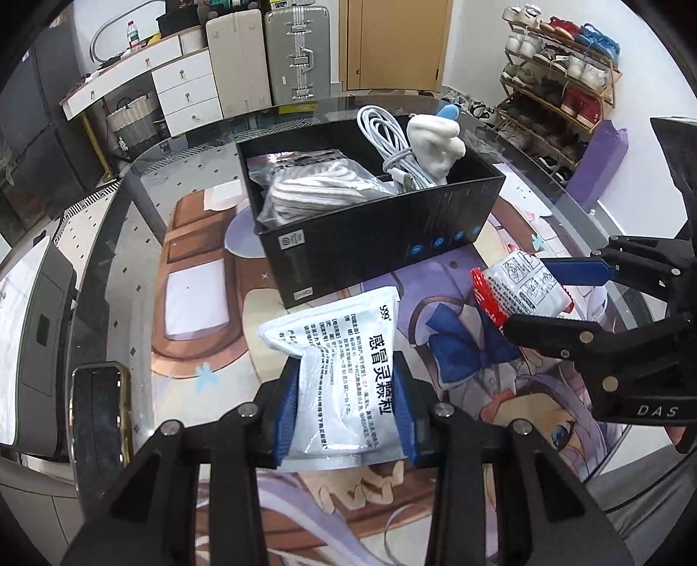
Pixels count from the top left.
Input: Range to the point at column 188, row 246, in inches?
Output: 8.3
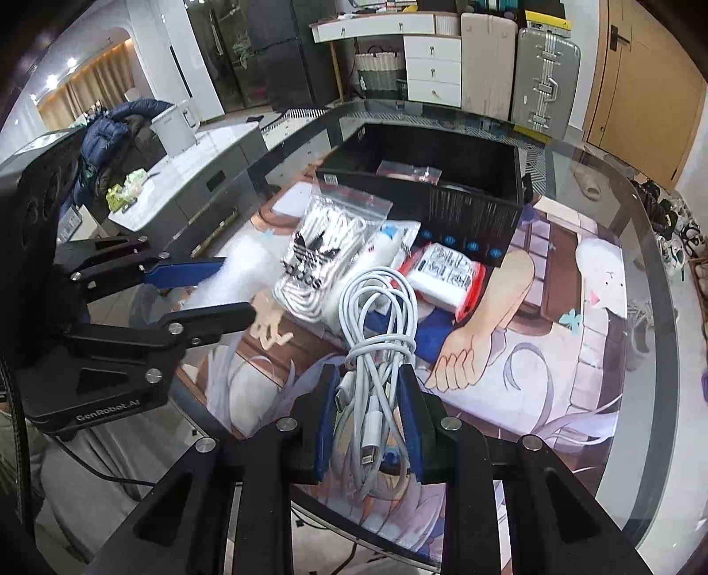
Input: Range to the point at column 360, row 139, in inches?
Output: 10.1
